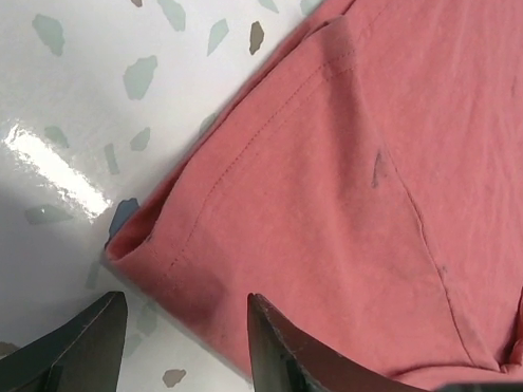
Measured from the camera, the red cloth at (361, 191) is 209 mm away.
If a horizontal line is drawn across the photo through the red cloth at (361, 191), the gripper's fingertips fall below it.
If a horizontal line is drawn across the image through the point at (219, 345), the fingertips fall above it.
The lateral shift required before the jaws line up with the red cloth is 87 mm right.
